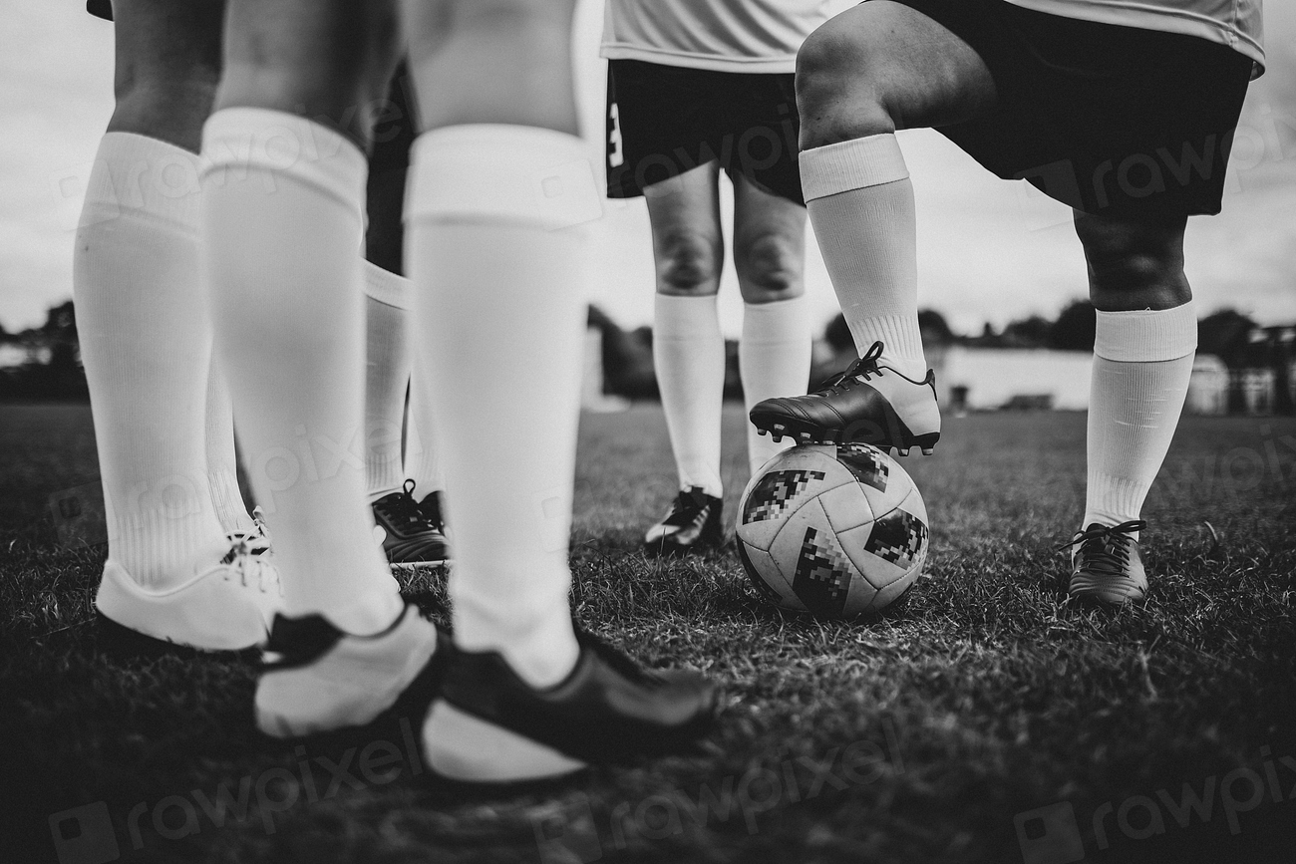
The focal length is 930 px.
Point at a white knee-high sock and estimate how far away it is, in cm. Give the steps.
Position in the image: (503, 370)
Edge pixels: (495, 125), (522, 677)
Size in pixels = √((522 − 495)² + (677 − 125)²) = 553 px
Real size ≈ 37.5 cm
Distance = focal length × real size / size in pixels = 930 × 37.5 / 553 = 63.1 cm
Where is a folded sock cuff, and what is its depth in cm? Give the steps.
Position in the image: (501, 177)
Edge pixels: (411, 169), (597, 185)
Size in pixels = √((597 − 411)² + (185 − 169)²) = 187 px
Real size ≈ 12.6 cm
Distance = focal length × real size / size in pixels = 930 × 12.6 / 187 = 62.7 cm
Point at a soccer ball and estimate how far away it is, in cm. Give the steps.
Position in the image: (832, 530)
Edge pixels: (738, 526), (927, 532)
Size in pixels = √((927 − 738)² + (532 − 526)²) = 189 px
Real size ≈ 22.0 cm
Distance = focal length × real size / size in pixels = 930 × 22.0 / 189 = 108.3 cm
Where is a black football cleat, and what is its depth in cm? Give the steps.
Position in the image: (560, 716)
Edge pixels: (423, 728), (716, 703)
Size in pixels = √((716 − 423)² + (728 − 703)²) = 294 px
Real size ≈ 20.1 cm
Distance = focal length × real size / size in pixels = 930 × 20.1 / 294 = 63.6 cm
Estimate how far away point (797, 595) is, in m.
1.069
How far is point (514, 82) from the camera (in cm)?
63.5
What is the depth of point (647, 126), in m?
1.576
